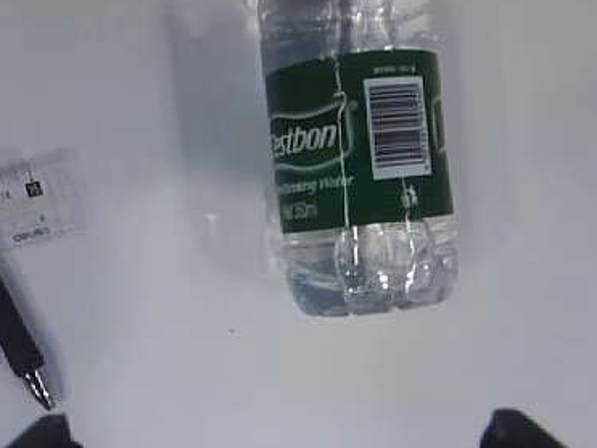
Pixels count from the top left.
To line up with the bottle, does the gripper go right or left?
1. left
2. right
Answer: 2
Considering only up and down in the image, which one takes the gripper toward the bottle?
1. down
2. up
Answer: 2
